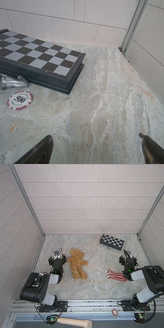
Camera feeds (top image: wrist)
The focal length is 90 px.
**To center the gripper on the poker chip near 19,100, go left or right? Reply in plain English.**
Compared with the jaws, the poker chip near 19,100 is off to the left.

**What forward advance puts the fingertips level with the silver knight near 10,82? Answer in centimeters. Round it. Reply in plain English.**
Only counting the approach direction, the silver knight near 10,82 is forward of the fingertip plane by 11 cm.

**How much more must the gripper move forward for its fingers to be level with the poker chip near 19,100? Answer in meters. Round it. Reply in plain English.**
The gripper's remaining advance to be level with the poker chip near 19,100 is 0.09 m.

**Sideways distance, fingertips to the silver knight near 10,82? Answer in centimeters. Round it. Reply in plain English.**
Relative to the jaws, the side-to-side position of the silver knight near 10,82 is 17 cm to the left.

